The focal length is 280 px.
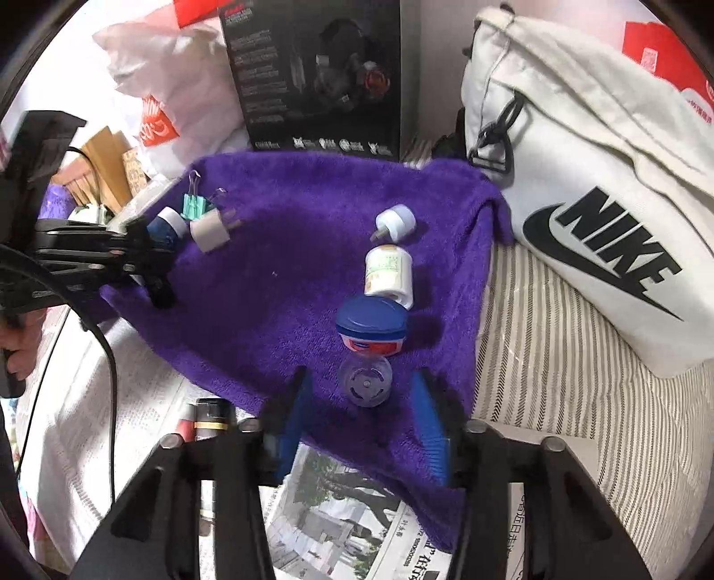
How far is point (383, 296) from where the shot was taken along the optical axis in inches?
6.00

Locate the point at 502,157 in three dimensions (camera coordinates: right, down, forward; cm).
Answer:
(9.7, -10.2, 15.4)

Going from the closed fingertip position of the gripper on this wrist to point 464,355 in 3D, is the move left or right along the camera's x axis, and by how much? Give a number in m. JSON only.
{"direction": "right", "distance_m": 0.047}

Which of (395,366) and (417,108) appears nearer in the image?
(395,366)

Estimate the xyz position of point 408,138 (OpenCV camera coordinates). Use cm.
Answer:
(5.5, -19.7, 28.2)

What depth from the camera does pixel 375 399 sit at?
134mm

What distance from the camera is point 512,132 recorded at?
13.6cm

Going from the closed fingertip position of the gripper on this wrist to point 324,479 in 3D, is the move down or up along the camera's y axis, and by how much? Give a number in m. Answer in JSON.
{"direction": "down", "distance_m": 0.057}

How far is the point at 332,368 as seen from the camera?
153 mm

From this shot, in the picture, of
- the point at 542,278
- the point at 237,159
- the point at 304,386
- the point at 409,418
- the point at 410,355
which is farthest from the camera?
the point at 237,159

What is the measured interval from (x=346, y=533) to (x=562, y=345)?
18.1 centimetres

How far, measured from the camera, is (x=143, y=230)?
143 mm

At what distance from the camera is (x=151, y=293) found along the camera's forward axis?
167 millimetres

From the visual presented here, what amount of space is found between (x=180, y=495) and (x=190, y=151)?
39.2 centimetres

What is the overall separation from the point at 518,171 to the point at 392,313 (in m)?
0.136

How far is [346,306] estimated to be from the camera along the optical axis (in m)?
0.138

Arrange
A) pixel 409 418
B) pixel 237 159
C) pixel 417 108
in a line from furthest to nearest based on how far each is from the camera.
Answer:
pixel 417 108 > pixel 237 159 > pixel 409 418

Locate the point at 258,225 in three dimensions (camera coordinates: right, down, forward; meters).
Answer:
(-0.094, -0.070, 0.227)

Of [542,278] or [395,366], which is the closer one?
[395,366]

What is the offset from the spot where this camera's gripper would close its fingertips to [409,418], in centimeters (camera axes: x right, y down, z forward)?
(2.3, 2.3, 0.3)

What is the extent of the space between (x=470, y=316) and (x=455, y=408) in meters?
0.061

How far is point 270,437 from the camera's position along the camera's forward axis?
70mm

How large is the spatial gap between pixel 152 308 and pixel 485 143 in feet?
0.937

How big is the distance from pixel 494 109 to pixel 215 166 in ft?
0.975

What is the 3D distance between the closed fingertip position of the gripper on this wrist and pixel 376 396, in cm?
1.3

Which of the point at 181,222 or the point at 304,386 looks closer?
the point at 304,386

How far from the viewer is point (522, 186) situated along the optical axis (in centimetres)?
15.7
